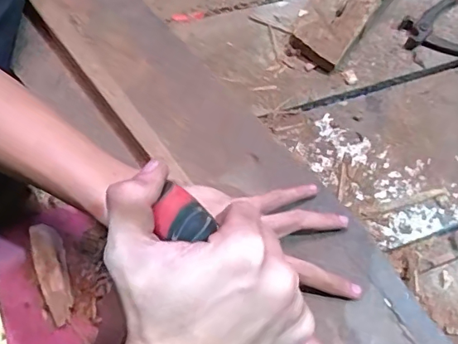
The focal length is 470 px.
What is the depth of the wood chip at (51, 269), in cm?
44.9
